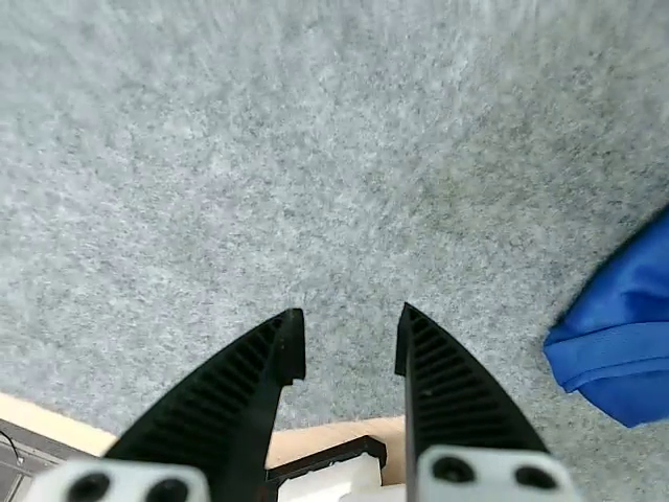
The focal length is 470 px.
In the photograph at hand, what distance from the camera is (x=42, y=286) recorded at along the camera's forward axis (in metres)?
0.206

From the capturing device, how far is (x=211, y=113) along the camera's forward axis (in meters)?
0.173

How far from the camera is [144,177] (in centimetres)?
18.4

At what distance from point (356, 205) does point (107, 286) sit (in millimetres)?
113

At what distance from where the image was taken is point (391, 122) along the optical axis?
175 mm

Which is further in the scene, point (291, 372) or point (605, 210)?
point (605, 210)

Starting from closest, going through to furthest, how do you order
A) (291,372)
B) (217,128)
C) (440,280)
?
(291,372)
(217,128)
(440,280)

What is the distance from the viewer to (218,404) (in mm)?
94

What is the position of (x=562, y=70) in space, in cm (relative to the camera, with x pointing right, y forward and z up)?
(8.5, 16.7, 6.2)

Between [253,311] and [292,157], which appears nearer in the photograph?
[292,157]

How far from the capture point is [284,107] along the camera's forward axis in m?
0.172

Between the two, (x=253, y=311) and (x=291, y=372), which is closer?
(x=291, y=372)

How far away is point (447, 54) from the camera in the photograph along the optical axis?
0.541 feet

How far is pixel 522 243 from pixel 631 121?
5.9cm

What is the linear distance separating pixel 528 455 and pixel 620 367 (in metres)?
0.169

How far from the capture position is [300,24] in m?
0.160

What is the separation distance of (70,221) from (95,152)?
32mm

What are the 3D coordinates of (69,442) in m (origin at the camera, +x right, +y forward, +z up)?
(-0.132, 0.250, -0.103)

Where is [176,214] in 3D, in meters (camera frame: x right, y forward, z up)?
(-0.059, 0.191, 0.013)

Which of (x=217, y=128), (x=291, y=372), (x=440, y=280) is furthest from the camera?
(x=440, y=280)

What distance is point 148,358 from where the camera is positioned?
223 millimetres

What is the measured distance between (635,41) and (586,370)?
5.41 inches

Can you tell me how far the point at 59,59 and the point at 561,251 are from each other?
206mm
